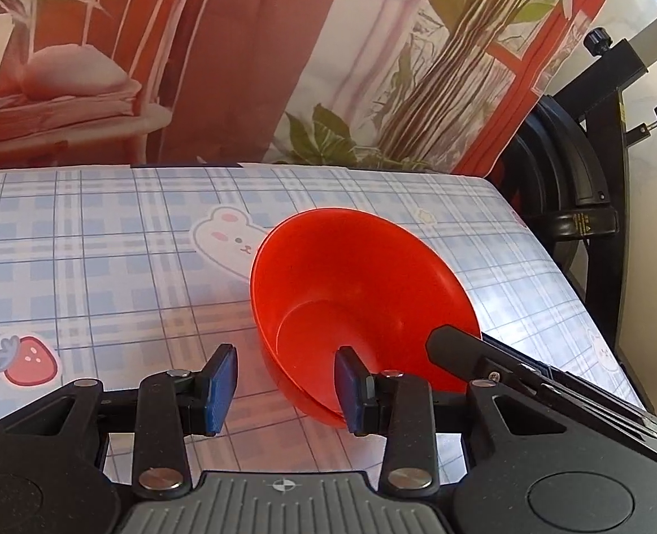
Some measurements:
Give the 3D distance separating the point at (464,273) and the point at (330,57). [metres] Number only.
0.229
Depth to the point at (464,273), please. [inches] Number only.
12.2
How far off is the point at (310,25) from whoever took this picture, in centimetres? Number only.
32.3
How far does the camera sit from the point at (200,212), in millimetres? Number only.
240
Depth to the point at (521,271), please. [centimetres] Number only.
35.2
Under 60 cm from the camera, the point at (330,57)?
yes
